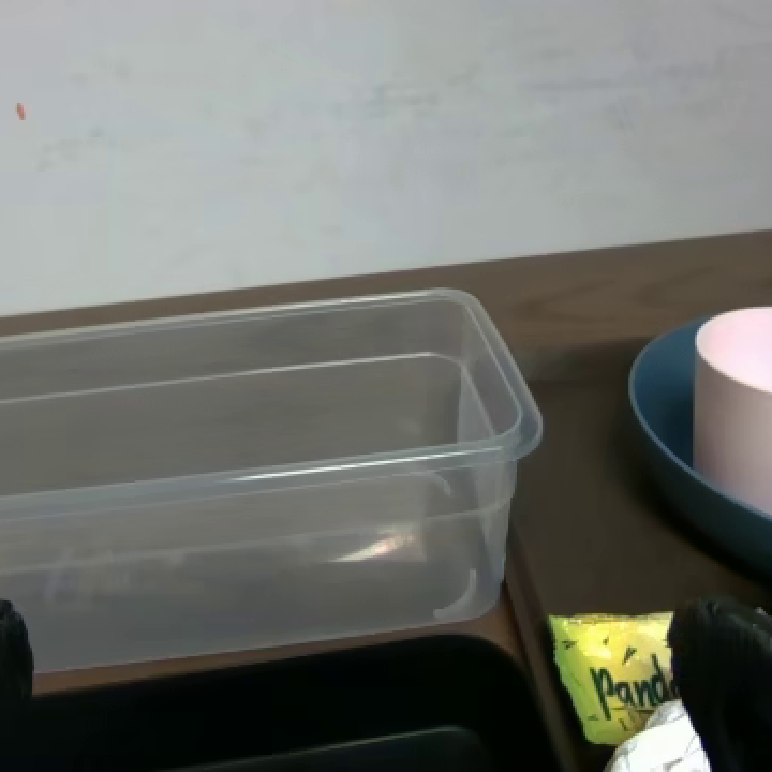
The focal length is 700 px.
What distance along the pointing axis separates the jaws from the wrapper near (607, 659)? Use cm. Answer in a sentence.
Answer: Only counting the approach direction, the wrapper near (607, 659) is forward of the fingertip plane by 11.8 cm.
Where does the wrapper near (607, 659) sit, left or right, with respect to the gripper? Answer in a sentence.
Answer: From the hand's current position, the wrapper near (607, 659) is to the right.
